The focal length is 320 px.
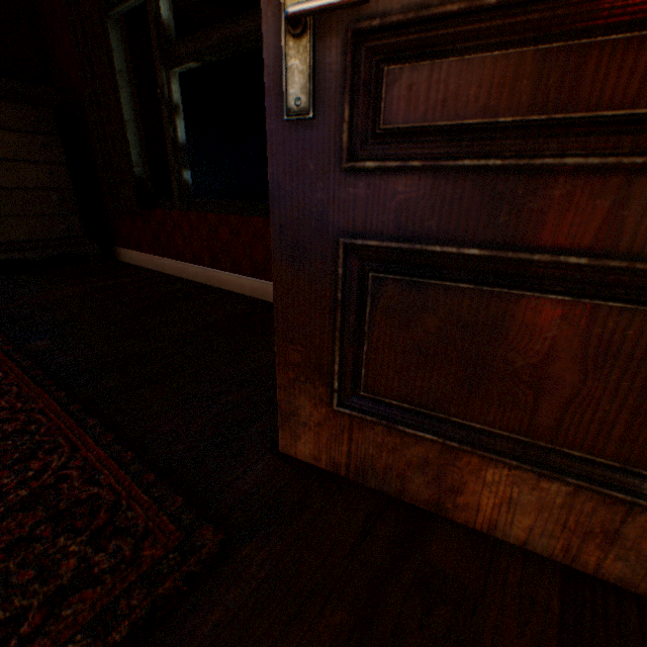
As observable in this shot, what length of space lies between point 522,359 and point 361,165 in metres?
0.52

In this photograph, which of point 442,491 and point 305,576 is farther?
point 442,491

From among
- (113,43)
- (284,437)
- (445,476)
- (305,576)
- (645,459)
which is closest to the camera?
(645,459)

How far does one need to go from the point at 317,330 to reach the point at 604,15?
74 cm

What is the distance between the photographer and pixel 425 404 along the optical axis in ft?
2.60

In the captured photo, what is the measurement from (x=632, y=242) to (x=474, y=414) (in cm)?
44

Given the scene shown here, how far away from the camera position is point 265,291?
257cm

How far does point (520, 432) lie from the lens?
711 millimetres

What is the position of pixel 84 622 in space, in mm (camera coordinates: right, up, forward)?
(-469, -586, 635)

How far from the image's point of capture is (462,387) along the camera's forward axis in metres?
0.73

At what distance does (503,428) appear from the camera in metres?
0.72

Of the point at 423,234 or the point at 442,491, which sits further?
the point at 442,491

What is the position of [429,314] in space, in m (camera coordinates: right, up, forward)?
(0.23, 0.02, 0.71)

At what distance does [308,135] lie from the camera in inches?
27.8

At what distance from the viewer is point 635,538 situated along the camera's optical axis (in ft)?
2.25

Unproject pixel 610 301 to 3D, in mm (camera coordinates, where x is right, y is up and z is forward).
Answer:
(506, 38, 571)

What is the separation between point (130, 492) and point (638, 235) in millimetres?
1271

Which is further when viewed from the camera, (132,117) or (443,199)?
(132,117)

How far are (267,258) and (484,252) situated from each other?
2.01 metres

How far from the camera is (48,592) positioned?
67 cm

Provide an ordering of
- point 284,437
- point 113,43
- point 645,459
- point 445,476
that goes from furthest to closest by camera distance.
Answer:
point 113,43 > point 284,437 > point 445,476 > point 645,459

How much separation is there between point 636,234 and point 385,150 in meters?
0.45

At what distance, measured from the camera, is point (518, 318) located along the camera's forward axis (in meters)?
0.64
